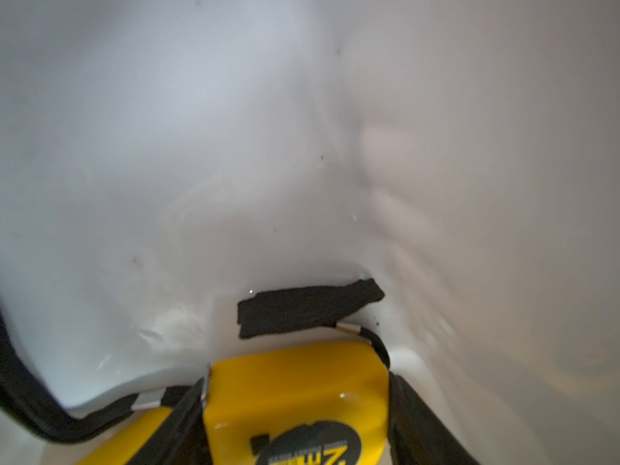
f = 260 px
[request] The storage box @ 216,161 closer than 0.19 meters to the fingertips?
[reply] Yes
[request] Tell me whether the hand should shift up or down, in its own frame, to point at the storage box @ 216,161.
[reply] Up
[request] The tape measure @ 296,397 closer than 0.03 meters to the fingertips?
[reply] Yes
